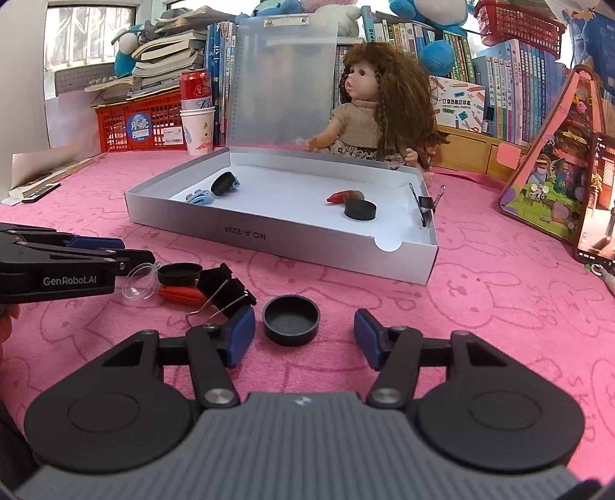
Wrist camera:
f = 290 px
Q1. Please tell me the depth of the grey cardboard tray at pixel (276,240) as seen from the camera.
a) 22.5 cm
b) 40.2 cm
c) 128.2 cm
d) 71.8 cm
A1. a)

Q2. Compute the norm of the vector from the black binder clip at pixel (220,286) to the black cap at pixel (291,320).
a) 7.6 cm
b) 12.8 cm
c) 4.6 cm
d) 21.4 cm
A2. c)

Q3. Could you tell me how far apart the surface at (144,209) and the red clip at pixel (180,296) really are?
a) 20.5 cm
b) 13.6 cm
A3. b)

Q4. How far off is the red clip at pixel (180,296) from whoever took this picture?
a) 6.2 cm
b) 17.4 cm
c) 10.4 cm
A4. b)

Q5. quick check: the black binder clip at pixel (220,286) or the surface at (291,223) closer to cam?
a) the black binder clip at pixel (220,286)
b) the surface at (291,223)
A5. a)

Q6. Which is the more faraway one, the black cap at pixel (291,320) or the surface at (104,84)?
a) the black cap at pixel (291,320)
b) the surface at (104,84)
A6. b)

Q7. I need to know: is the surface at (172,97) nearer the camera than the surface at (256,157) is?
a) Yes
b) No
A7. b)

